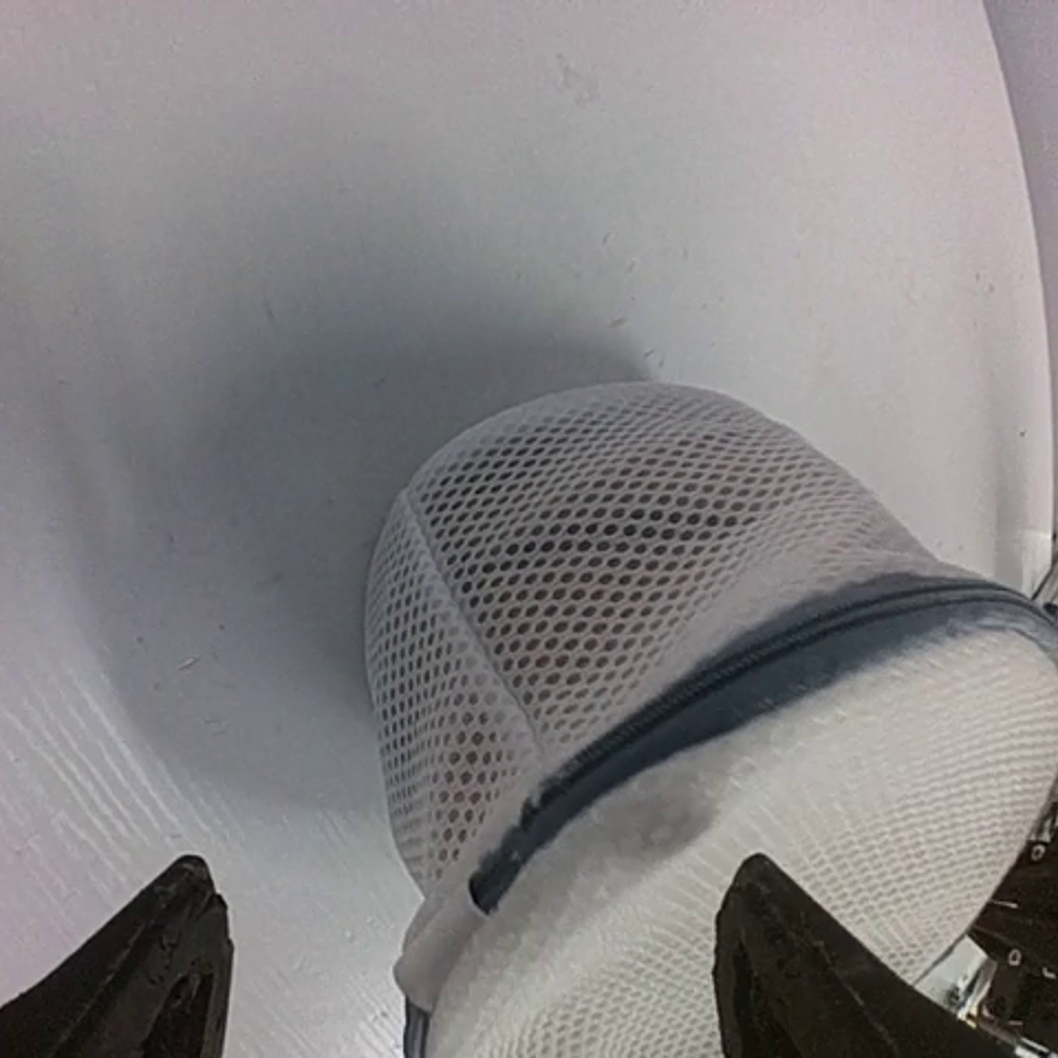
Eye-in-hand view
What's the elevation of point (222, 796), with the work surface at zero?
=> about 0.0 centimetres
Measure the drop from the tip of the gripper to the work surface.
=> about 12.7 centimetres
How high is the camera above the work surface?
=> about 19.9 centimetres
